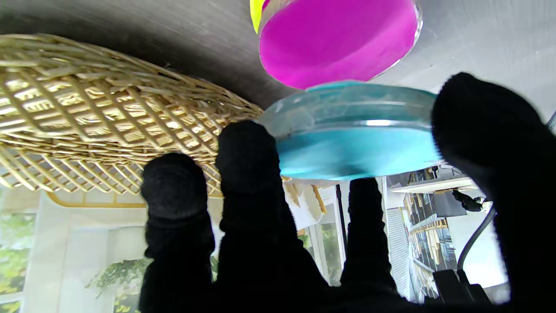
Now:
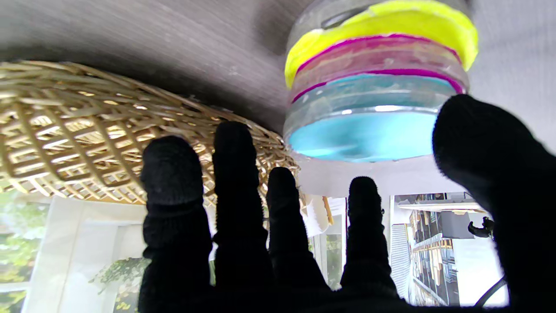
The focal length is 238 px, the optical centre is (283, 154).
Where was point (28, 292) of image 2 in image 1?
[22, 302]
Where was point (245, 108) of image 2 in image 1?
[223, 76]
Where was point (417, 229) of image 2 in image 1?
[412, 212]
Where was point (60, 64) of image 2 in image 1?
[32, 36]
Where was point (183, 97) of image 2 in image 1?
[159, 65]
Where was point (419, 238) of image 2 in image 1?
[415, 220]
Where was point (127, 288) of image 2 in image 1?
[125, 290]
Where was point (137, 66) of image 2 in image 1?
[109, 31]
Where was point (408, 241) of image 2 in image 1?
[404, 224]
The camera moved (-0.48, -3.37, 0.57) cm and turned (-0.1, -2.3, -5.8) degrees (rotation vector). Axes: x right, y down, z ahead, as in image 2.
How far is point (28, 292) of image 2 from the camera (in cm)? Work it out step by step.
Same point in image 1: (22, 302)
Lens distortion: too large to triangulate
Depth: about 39.2 cm
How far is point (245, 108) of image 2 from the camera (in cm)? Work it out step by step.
Same point in image 1: (223, 76)
Lens distortion: small
With the camera's turn undone = (223, 76) rotated by (0.1, 2.3, 5.8) degrees = (241, 71)
Disparity in y = 71 - 108 = -37 px
Pixels from centre = 71 - 154 = -83 px
Depth = (focal length * move down - pixels from centre * move ahead) / disparity = (238 * (-3.37) - (-83) * 0.57) / (-37) = (-802.06 - (-47.31)) / (-37) = -754.75 / (-37) = 20.4 cm
